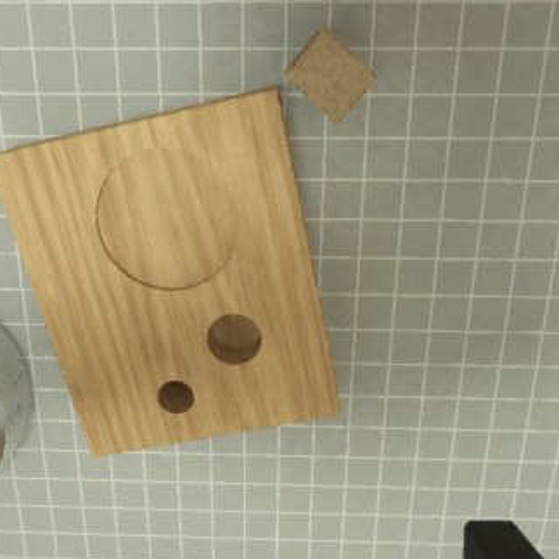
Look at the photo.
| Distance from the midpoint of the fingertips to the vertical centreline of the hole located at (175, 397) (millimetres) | 27 |
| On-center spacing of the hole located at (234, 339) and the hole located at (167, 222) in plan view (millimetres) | 45 |
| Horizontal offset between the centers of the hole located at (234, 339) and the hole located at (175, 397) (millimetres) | 30 |
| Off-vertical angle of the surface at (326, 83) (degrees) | 90 |
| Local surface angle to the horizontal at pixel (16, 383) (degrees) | 90 |
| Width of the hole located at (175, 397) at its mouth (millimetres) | 13 |
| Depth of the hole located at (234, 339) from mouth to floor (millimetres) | 15 |
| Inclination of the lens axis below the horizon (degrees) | 73 |
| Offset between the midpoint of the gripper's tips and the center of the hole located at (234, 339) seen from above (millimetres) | 7 |
